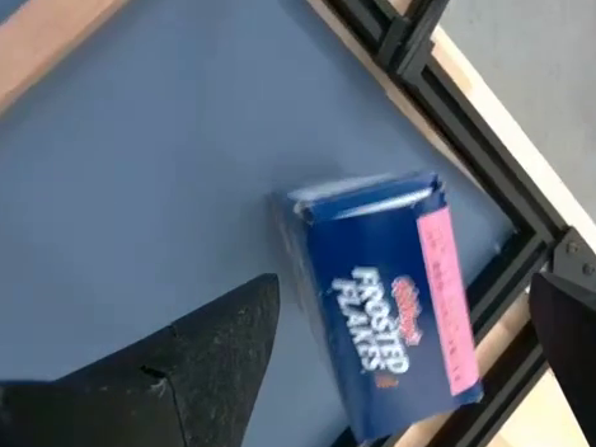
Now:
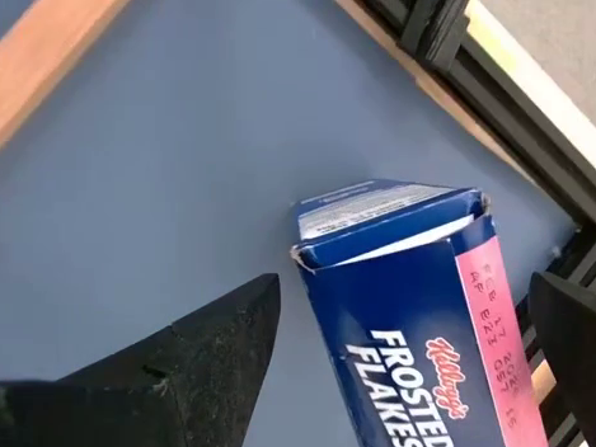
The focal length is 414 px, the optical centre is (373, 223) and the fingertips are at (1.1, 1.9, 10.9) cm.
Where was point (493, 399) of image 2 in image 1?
[439, 330]
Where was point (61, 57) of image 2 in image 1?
[60, 45]
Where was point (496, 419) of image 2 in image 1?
[440, 346]
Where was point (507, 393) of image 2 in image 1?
[450, 328]
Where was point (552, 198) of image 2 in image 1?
[496, 203]
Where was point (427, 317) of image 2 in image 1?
[393, 263]
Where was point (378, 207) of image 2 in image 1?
[358, 184]
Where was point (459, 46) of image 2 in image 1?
[424, 66]
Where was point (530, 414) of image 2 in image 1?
[466, 346]
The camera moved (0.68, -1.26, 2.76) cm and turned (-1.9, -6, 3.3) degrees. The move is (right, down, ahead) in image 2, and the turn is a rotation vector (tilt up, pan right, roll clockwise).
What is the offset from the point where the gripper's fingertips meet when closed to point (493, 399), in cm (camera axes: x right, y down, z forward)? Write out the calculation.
Match in image 1: (439, 330)
Lens distortion: small
Corrected for the turn = (439, 330) rotated by (1.9, 6, -3.3) degrees = (489, 312)
Disparity in y = 312 − 399 = -87 px
Pixels from centre = 312 − 223 = 89 px
Depth = (focal length × move down − pixels from centre × move ahead) / disparity = (414 × (-1.26) − 89 × 2.76) / (-87) = (-521.64 − 245.64) / (-87) = -767.28 / (-87) = 8.8 cm
Right of the camera = (x − centre x) × depth / focal length = (493 − 373) × 8.8 / 414 = 2.6 cm
Down from the camera = (y − centre y) × depth / focal length = (399 − 223) × 8.8 / 414 = 3.7 cm
From the fingertips = (right, down, depth) − fingertips = (2.6, 3.7, 8.8) − (1.1, 1.9, 10.9) = (1.5, 1.8, -2.1) cm
Between the fingers? maybe
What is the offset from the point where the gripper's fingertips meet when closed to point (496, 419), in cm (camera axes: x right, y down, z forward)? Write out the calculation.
Match in image 1: (440, 346)
Lens distortion: small
Corrected for the turn = (440, 346) rotated by (1.9, 6, -3.3) degrees = (491, 329)
Disparity in y = 329 − 419 = -90 px
Pixels from centre = 329 − 223 = 106 px
Depth = (focal length × move down − pixels from centre × move ahead) / disparity = (414 × (-1.26) − 106 × 2.76) / (-90) = (-521.64 − 292.56) / (-90) = -814.2 / (-90) = 9.0 cm
Right of the camera = (x − centre x) × depth / focal length = (496 − 373) × 9.0 / 414 = 2.7 cm
Down from the camera = (y − centre y) × depth / focal length = (419 − 223) × 9.0 / 414 = 4.3 cm
From the fingertips = (right, down, depth) − fingertips = (2.7, 4.3, 9.0) − (1.1, 1.9, 10.9) = (1.6, 2.4, -1.9) cm
Between the fingers? maybe
